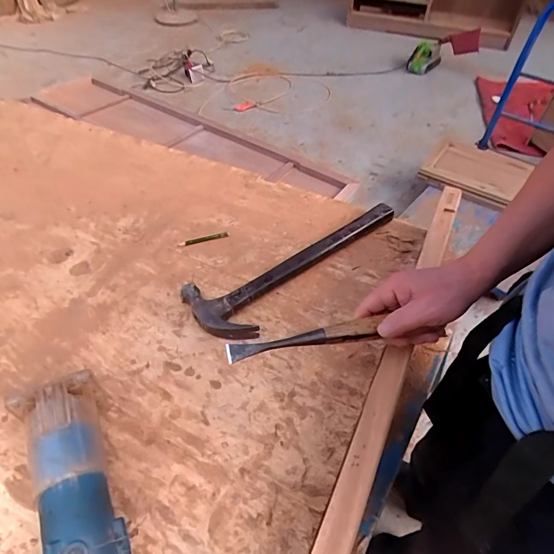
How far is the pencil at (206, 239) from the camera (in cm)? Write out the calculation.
Opposite edges: (178, 245), (228, 233)
Actual size across the view ≈ 9.4 cm
Apparent size = sqrt((228 - 178)^2 + (245 - 233)^2) = 51 px
Focal length ≈ 380 px
Depth = focal length * actual size / apparent size = 380 * 9.4 / 51 = 70.0 cm
